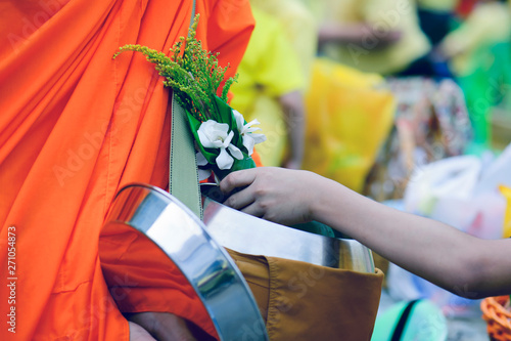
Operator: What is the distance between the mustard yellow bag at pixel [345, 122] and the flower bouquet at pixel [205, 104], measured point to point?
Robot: Somewhere around 5.1 ft.
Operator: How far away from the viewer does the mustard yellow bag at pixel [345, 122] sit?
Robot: That's 8.2 ft.
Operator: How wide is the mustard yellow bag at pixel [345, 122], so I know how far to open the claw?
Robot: Probably around 0.9 ft.
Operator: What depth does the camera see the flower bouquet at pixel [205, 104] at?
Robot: Around 3.3 ft.
